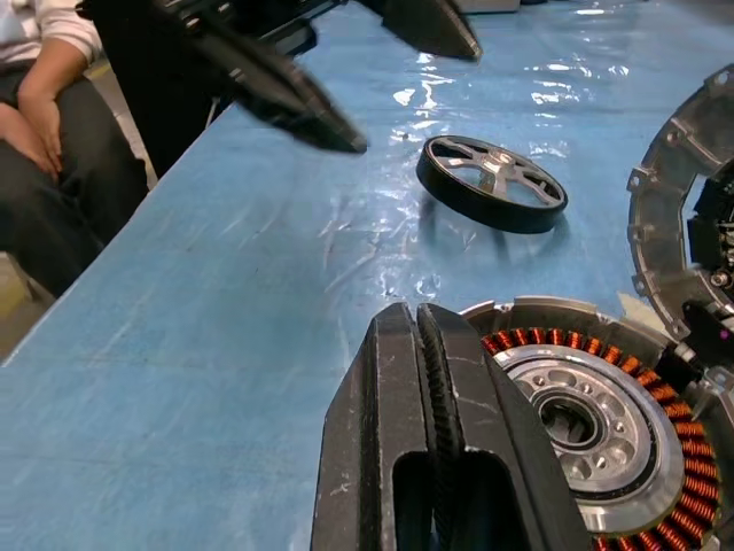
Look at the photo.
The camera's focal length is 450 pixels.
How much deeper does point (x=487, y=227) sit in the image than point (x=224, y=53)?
By about 0.093 m.
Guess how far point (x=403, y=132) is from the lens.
Depth: 0.344 m.
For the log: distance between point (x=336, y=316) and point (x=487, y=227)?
About 0.107 m, straight-line.
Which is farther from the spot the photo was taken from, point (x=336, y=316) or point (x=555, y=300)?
Point (x=336, y=316) is farther.
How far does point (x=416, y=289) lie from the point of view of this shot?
Depth: 0.215 m.
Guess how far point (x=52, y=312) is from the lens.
Depth: 0.206 m.
